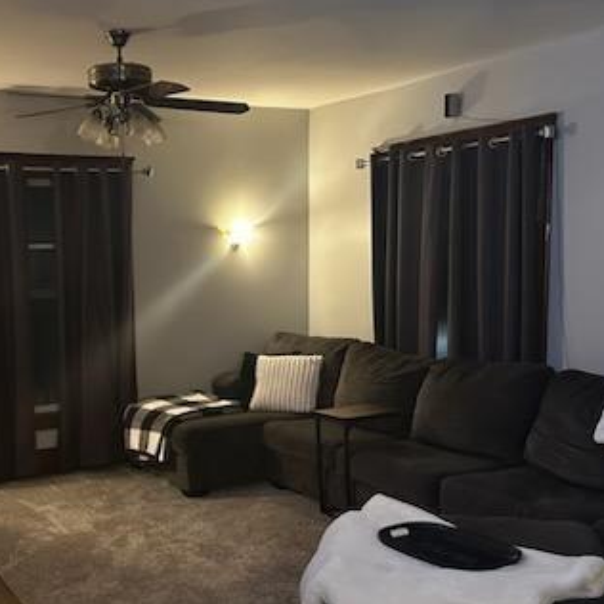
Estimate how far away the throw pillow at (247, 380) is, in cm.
605.9
